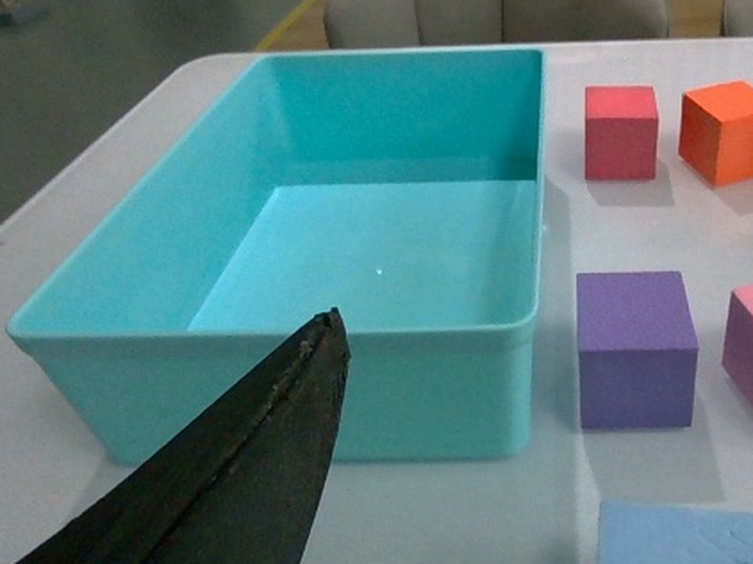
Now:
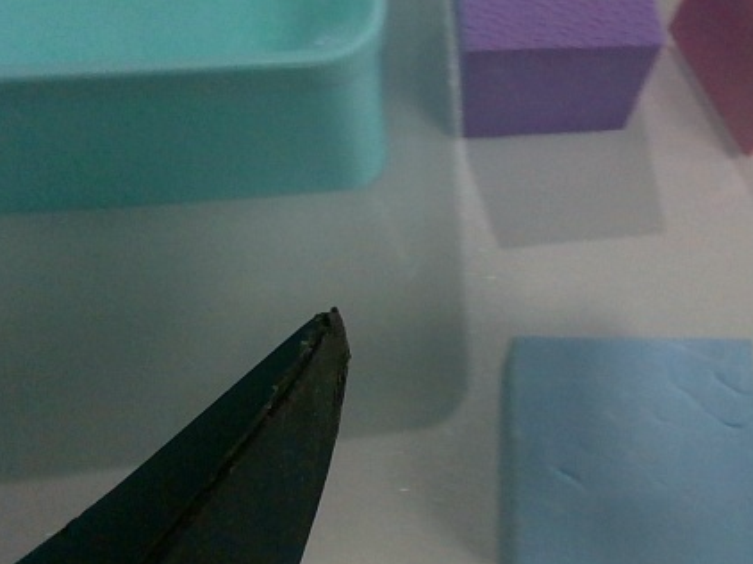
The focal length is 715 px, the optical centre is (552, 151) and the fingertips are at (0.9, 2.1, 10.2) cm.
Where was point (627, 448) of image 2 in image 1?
out of view
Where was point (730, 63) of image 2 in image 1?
out of view
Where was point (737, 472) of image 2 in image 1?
out of view
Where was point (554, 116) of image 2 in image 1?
[641, 412]
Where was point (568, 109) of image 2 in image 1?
[649, 404]
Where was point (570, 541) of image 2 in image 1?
out of view
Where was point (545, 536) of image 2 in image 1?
out of view
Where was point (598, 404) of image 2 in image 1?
[652, 541]
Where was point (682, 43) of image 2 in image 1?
[731, 372]
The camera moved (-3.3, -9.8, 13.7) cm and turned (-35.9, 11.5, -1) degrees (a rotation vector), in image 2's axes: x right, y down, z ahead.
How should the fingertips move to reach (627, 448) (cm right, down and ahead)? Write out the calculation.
In image 1: out of view, so can't triangulate
Depth by eye ≈ 16.4 cm
Right of the camera = (x - centre x) · depth / focal length = (627 - 552) · 16.4 / 715 = 1.7 cm
Down from the camera = (y - centre y) · depth / focal length = (448 - 151) · 16.4 / 715 = 6.8 cm
Offset = (right, down, depth) - fingertips = (1.7, 6.8, 16.4) - (0.9, 2.1, 10.2) = (0.8, 4.7, 6.2) cm
Between the fingers? no
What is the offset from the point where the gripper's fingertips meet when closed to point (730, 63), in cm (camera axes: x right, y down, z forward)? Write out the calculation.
In image 1: out of view, so can't triangulate
Depth by eye ≈ 24.9 cm
Right of the camera = (x - centre x) · depth / focal length = (730 - 552) · 24.9 / 715 = 6.2 cm
Down from the camera = (y - centre y) · depth / focal length = (63 - 151) · 24.9 / 715 = -3.1 cm
Offset = (right, down, depth) - fingertips = (6.2, -3.1, 24.9) - (0.9, 2.1, 10.2) = (5.3, -5.2, 14.7) cm
Between the fingers? no
